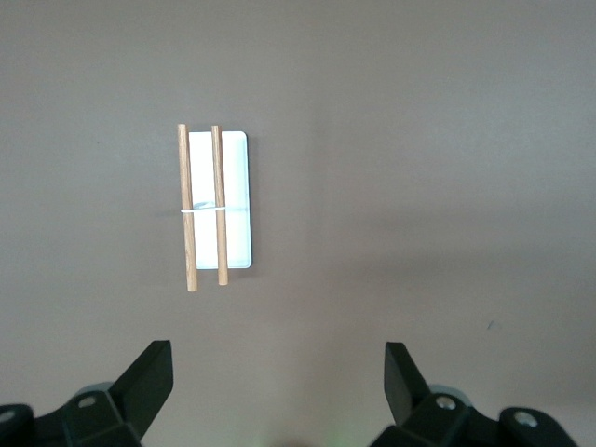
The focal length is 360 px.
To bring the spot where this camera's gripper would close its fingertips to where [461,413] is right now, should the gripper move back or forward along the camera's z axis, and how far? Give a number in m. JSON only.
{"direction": "back", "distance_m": 0.064}

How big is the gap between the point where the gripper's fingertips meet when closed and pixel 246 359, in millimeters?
559

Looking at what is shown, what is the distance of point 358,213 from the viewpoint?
646mm

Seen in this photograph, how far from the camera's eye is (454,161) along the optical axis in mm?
635

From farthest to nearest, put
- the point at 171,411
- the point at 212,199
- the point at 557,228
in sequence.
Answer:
the point at 171,411 > the point at 557,228 > the point at 212,199

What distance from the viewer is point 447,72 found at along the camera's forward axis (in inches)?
24.20

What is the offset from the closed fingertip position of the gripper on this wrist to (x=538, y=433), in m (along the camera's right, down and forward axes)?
(0.070, -0.010, -0.074)

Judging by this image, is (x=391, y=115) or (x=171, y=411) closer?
(x=391, y=115)

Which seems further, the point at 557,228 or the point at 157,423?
the point at 157,423

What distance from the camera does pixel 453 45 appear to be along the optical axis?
1.998ft

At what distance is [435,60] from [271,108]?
0.292 m

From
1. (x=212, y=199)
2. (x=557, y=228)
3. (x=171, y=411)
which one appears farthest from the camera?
(x=171, y=411)

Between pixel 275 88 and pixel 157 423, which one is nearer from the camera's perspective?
pixel 275 88

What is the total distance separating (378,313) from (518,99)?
0.451 metres

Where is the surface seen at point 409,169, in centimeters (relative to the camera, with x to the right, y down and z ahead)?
(19.1, -10.2, 63.6)

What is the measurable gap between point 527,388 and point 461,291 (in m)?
0.240

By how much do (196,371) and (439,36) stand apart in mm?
742

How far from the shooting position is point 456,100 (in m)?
0.621

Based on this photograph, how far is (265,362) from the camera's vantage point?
68.3cm

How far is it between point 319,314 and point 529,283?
393 millimetres

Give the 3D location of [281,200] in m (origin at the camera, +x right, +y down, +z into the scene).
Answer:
(-0.034, -0.048, 0.642)

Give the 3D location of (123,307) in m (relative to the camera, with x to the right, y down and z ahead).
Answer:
(-0.330, 0.149, 0.668)

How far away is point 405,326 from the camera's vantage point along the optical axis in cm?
67.4

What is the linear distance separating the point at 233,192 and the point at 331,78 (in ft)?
0.845

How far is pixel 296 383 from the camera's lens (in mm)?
689

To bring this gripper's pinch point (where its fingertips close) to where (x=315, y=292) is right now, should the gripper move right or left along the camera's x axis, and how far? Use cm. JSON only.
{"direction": "right", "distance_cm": 3.7}

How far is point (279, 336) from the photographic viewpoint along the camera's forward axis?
26.62 inches
